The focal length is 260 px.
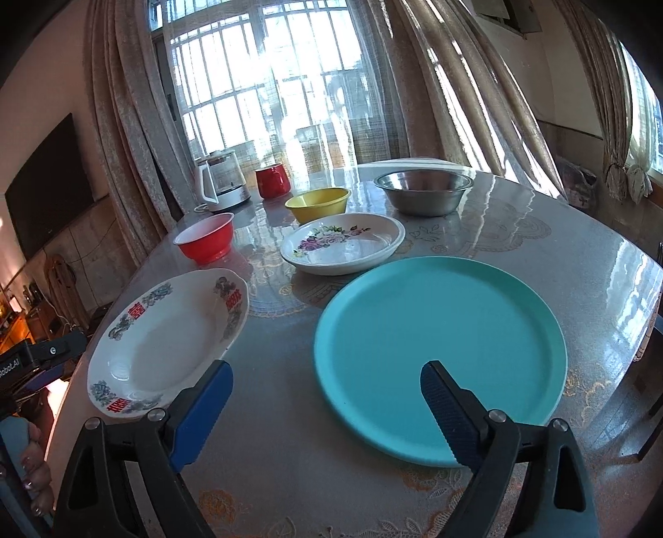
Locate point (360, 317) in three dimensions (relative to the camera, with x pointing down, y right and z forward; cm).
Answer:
(2.5, 2.9, 21.5)

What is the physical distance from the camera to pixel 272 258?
35.1cm

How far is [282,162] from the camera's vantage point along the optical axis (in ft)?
3.578

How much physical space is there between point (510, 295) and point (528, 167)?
1.319 meters

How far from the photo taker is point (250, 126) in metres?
1.165

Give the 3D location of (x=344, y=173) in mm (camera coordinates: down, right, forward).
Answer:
(-382, 61, 778)

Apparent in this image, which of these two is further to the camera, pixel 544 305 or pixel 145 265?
pixel 145 265

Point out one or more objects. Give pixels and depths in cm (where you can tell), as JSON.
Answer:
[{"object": "red mug", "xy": [272, 180], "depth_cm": 61.7}, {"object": "teal plate", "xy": [439, 344], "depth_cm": 17.6}, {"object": "floral white plate", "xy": [344, 244], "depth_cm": 33.3}, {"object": "yellow bowl", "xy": [319, 203]}, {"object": "white kettle", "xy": [222, 182], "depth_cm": 64.5}, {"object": "steel bowl", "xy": [423, 190]}]

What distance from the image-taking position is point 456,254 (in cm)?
27.1

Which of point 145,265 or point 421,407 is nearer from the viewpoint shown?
point 421,407

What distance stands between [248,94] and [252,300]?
1.357m

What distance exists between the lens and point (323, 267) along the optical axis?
24.9 centimetres

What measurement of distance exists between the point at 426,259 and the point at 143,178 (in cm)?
111.8

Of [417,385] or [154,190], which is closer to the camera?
[417,385]

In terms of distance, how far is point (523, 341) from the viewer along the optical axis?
152 millimetres

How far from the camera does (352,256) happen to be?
306mm

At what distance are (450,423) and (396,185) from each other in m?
0.434

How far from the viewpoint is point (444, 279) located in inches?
9.18
